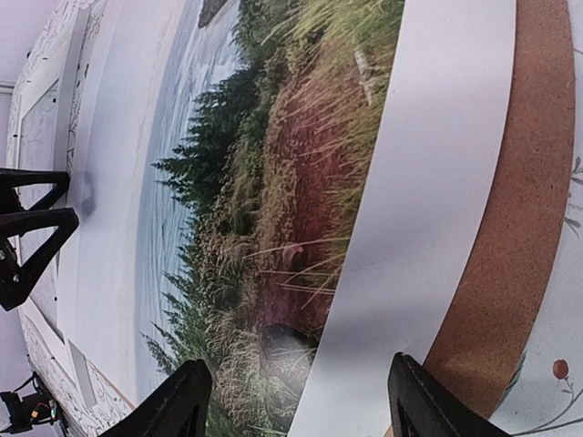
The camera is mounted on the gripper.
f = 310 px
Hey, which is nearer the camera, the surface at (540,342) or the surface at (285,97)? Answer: the surface at (540,342)
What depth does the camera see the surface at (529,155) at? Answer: 0.071 m
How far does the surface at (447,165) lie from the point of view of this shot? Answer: 0.085 m
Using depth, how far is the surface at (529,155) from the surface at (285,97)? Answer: 0.087 m
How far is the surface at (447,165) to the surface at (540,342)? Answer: 0.065 m
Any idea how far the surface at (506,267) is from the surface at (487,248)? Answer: 0.008 m
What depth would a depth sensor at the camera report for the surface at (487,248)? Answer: 0.079 m
